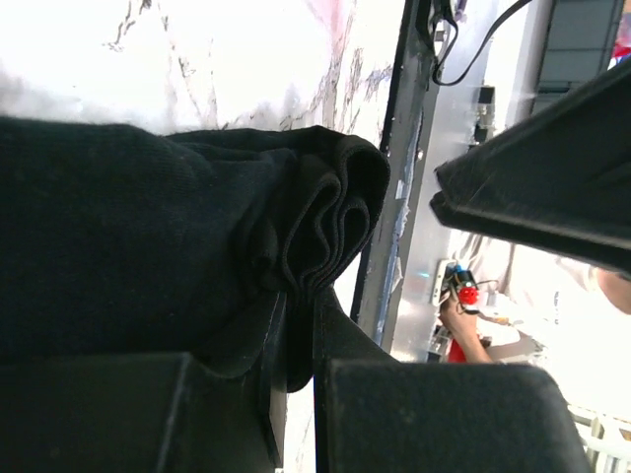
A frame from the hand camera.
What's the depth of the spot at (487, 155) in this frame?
That's 10.9 cm.
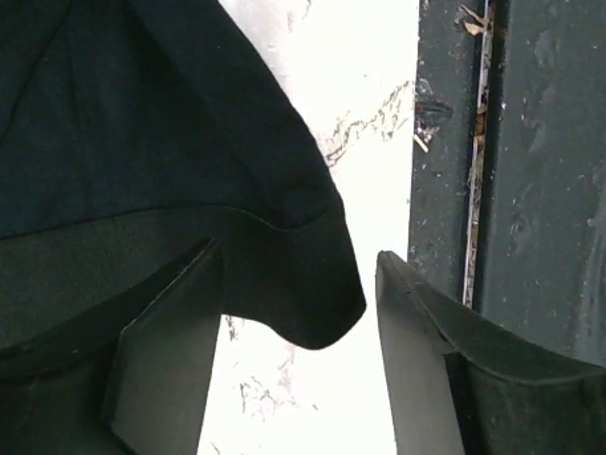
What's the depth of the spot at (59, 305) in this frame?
That's 18.1 cm.
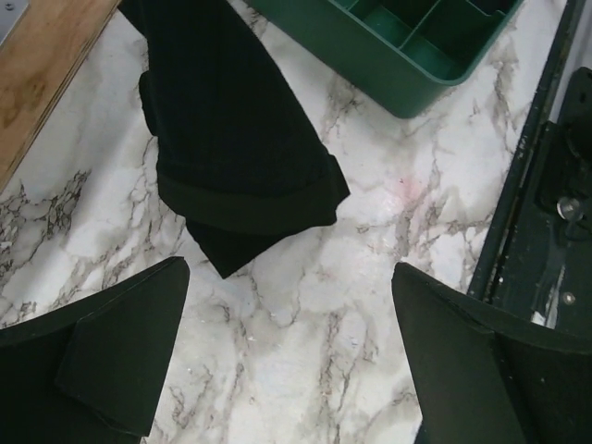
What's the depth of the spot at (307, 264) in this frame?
That's 34.4 cm.
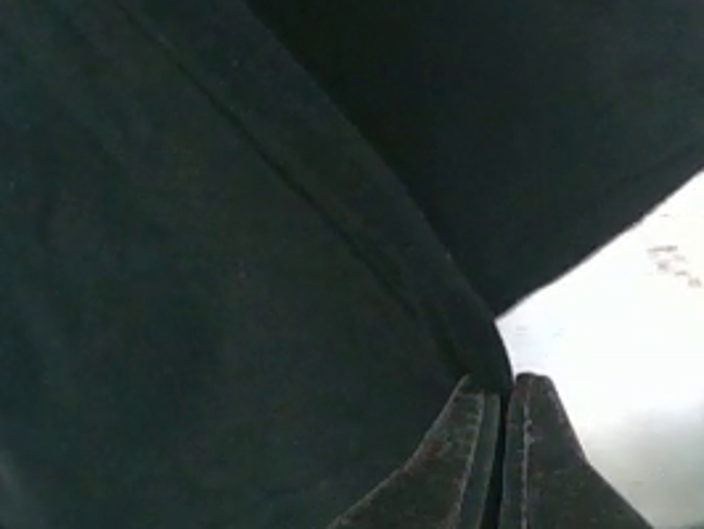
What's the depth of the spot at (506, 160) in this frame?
That's 23.8 cm.
